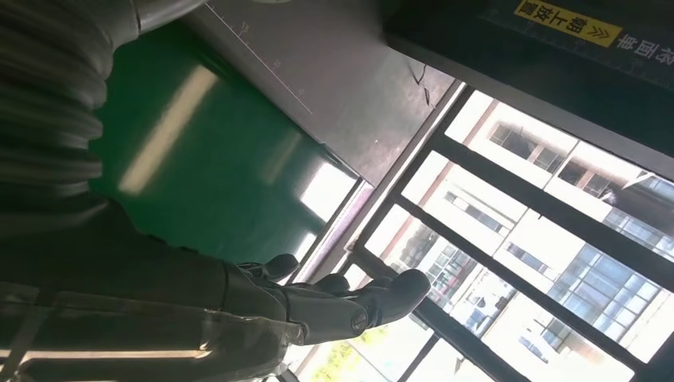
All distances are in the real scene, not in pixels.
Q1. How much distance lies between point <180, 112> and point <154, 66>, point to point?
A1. Around 4.1 centimeters.

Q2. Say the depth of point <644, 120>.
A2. Its depth is about 25.8 centimeters.

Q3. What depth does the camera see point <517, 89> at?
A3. 29.7 centimeters or so.

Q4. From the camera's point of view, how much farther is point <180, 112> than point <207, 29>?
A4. Something like 4.0 centimeters.

